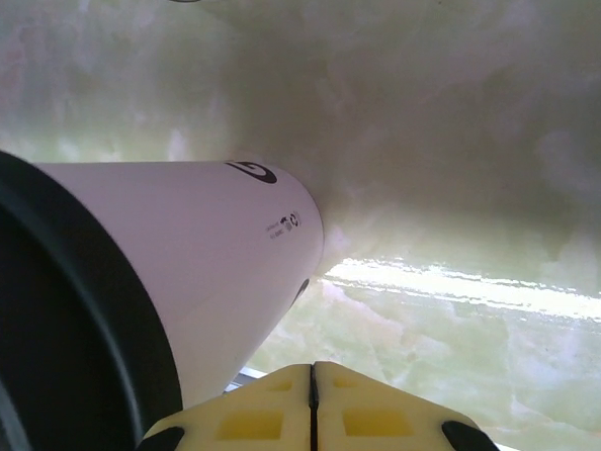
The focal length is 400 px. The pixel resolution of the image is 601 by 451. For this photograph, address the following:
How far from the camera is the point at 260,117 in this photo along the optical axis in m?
0.17

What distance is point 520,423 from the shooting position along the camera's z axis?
14.9cm

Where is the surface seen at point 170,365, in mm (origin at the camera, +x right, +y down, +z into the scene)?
(-23, 25, 70)

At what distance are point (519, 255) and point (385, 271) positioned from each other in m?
0.05

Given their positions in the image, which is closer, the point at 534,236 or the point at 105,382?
the point at 105,382

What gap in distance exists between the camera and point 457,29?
125 mm

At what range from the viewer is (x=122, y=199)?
7.9cm

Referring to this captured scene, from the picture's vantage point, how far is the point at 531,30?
0.382 feet

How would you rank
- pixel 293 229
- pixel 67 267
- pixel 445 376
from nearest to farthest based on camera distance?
pixel 67 267 < pixel 293 229 < pixel 445 376

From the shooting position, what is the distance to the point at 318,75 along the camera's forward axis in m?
0.15

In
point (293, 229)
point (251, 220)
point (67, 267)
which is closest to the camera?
point (67, 267)

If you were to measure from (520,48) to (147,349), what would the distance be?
5.15 inches

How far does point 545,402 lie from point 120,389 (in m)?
0.15

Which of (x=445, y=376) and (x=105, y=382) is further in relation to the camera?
(x=445, y=376)

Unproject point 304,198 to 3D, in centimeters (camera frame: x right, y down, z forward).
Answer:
(0.1, -1.0, 15.5)

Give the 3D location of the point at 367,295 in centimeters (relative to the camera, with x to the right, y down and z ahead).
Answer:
(2.8, 2.9, 16.4)

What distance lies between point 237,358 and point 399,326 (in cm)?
8.5

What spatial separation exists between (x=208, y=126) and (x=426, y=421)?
0.15m

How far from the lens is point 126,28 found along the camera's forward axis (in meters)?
0.18

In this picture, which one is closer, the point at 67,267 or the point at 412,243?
the point at 67,267

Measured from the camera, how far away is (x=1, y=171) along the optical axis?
65 millimetres

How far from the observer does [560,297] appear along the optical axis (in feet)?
0.43

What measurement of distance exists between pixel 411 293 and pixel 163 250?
0.11 metres
